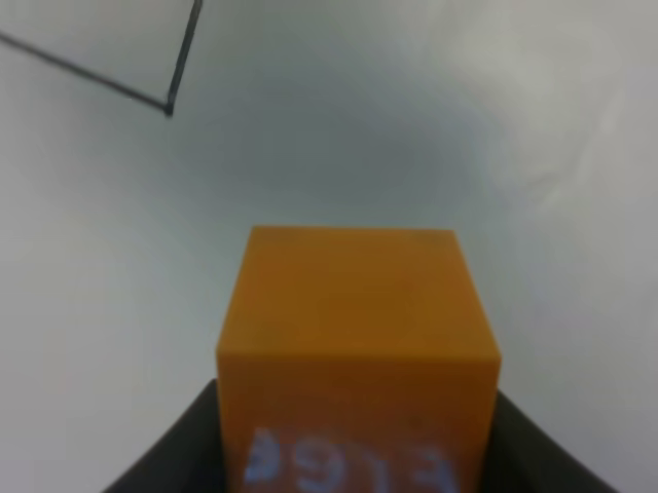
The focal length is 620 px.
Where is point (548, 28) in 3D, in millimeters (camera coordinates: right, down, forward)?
(73, -72, 210)

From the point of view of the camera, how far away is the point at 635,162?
0.727 ft

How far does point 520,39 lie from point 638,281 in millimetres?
99

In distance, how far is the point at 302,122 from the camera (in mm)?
232

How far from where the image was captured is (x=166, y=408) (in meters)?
0.288

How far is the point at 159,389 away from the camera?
285mm

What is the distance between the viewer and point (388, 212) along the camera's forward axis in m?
0.238

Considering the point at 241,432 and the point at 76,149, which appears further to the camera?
the point at 76,149

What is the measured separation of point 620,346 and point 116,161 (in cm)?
21.0

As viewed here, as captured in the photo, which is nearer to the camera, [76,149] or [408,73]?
[408,73]

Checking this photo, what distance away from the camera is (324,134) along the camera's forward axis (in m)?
0.231

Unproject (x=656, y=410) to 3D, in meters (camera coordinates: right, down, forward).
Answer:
(0.131, 0.067, 0.252)

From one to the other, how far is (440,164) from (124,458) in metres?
0.207

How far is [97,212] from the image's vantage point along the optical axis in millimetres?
259

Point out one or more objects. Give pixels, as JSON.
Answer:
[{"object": "orange cube", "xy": [355, 340]}]

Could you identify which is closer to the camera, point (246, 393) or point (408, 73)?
point (246, 393)

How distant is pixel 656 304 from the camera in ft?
0.772
